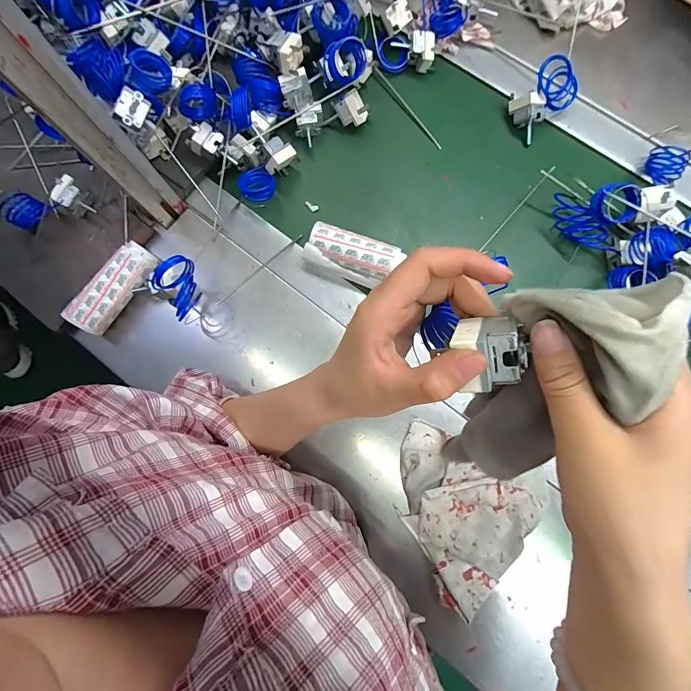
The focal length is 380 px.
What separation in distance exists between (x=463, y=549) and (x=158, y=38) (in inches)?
25.74

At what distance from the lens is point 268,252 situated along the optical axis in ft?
1.589

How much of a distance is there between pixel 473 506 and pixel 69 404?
1.274 ft

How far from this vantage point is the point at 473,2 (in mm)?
510

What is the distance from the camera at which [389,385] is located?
20.0cm

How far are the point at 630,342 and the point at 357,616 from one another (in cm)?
19.8

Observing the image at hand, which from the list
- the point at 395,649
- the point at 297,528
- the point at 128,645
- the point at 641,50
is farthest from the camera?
the point at 641,50

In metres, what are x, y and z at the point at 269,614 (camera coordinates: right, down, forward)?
(-0.041, 0.145, 0.206)

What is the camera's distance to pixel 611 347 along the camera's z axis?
15.4 cm

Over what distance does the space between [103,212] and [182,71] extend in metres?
0.195

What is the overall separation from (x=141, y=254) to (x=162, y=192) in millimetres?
78

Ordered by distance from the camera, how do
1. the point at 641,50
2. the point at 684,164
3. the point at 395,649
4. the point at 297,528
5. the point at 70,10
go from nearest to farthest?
the point at 395,649 → the point at 297,528 → the point at 70,10 → the point at 684,164 → the point at 641,50

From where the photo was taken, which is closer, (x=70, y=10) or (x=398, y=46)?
(x=70, y=10)

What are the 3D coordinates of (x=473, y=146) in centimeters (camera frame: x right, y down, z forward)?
(17.8, -27.7, 53.4)

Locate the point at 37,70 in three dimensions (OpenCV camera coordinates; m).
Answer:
(-0.228, -0.204, 0.284)

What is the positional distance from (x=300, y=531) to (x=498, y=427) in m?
0.143

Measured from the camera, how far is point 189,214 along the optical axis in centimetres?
50.2

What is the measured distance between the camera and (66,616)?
0.527 ft

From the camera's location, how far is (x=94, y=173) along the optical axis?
1.632 ft

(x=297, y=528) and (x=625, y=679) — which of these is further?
(x=297, y=528)

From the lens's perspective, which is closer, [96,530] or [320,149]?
[96,530]

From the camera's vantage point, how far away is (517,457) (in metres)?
0.213

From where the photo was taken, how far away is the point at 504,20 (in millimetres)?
522
